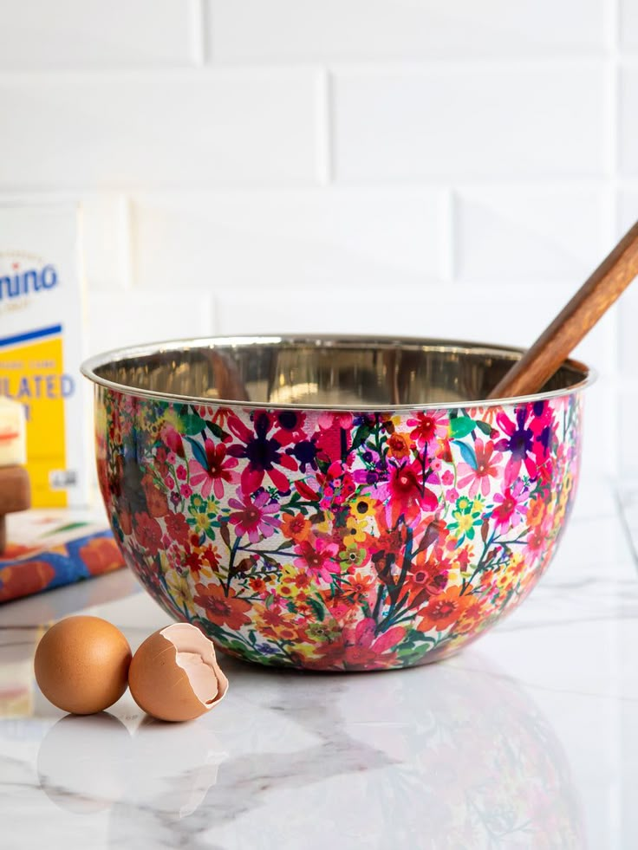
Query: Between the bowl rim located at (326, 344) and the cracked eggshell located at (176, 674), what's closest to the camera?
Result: The cracked eggshell sits closer.
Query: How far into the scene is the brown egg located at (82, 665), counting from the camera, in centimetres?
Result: Around 73.3 centimetres.
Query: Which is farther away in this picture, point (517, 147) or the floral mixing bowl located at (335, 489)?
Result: I'd go with point (517, 147).
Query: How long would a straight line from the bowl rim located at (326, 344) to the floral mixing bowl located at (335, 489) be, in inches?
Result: Best guess: 8.0 inches.
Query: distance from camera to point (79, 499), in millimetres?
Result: Estimated at 1126 millimetres.
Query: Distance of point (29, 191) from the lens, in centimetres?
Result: About 116.0 centimetres.
